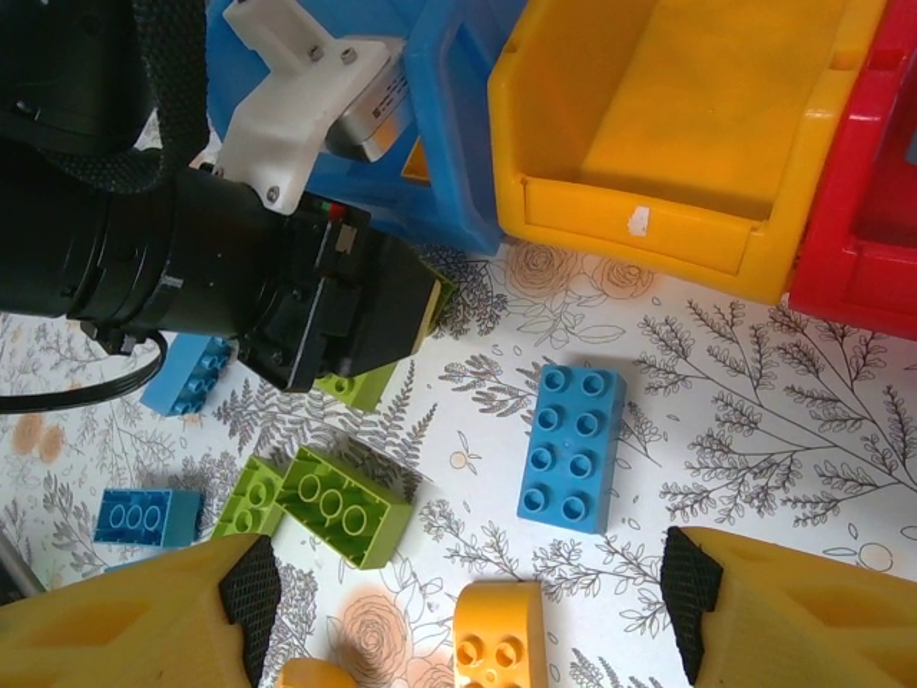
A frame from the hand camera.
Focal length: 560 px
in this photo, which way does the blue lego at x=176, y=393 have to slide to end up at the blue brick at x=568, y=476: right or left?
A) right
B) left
A) right
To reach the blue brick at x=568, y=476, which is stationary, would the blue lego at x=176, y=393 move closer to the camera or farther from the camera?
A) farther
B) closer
B) closer
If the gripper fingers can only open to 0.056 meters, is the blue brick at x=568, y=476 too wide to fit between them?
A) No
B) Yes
A) No
